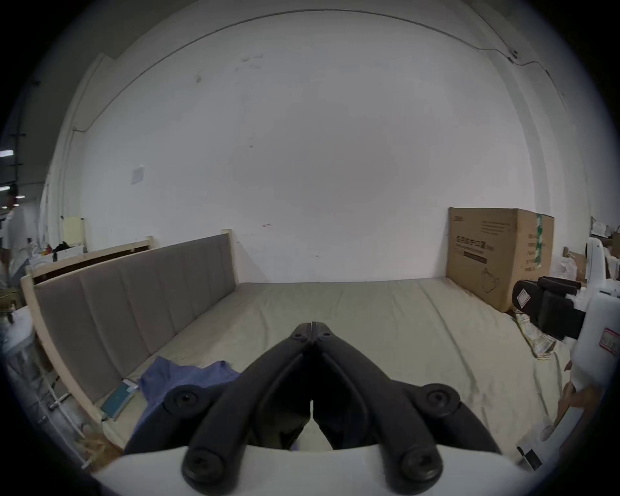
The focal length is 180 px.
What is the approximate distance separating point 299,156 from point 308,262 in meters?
0.68

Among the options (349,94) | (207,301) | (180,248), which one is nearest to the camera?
(180,248)

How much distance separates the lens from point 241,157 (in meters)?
1.07

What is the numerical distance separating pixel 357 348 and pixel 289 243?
778 mm

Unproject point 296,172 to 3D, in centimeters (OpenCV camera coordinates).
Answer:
(-8.7, -47.1, 107.3)

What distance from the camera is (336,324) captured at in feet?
2.25

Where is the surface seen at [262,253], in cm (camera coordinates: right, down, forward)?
(-31.3, 2.6, 118.1)

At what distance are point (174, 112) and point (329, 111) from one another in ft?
4.39

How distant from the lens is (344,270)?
1.16 metres

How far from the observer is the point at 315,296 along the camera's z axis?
960 millimetres

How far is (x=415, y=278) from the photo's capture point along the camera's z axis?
112.2 cm

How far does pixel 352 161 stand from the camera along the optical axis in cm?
103.6

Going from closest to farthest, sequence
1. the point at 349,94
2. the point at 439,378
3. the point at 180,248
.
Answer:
1. the point at 439,378
2. the point at 180,248
3. the point at 349,94

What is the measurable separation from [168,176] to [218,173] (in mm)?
514

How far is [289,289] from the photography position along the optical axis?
1.07m

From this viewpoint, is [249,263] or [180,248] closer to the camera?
[180,248]

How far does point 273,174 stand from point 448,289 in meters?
1.29

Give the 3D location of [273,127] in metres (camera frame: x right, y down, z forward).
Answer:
(-0.240, -0.796, 1.022)

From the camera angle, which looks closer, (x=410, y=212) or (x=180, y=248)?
(x=180, y=248)

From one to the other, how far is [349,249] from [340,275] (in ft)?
0.60

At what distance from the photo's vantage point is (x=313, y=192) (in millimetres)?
1089

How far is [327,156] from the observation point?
1042mm

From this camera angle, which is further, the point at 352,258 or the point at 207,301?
the point at 352,258
